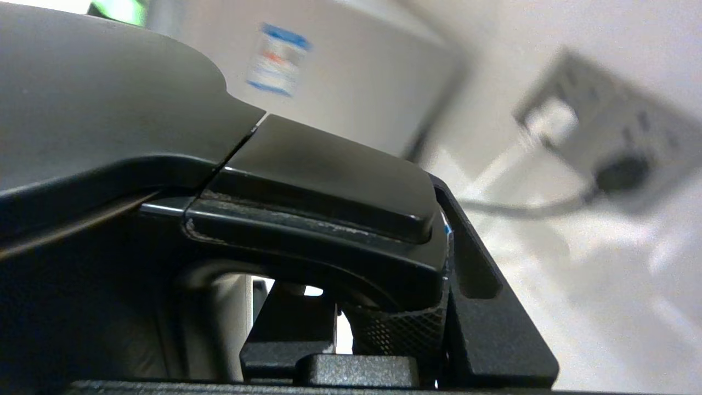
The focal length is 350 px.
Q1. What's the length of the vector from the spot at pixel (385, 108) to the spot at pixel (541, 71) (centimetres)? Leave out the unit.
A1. 18.7

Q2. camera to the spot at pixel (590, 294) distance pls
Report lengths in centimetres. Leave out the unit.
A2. 36.0

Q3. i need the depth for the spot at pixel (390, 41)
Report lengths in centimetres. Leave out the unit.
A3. 39.4

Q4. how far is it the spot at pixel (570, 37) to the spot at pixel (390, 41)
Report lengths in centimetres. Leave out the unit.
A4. 19.5

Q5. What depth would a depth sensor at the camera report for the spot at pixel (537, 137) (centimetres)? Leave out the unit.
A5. 41.6

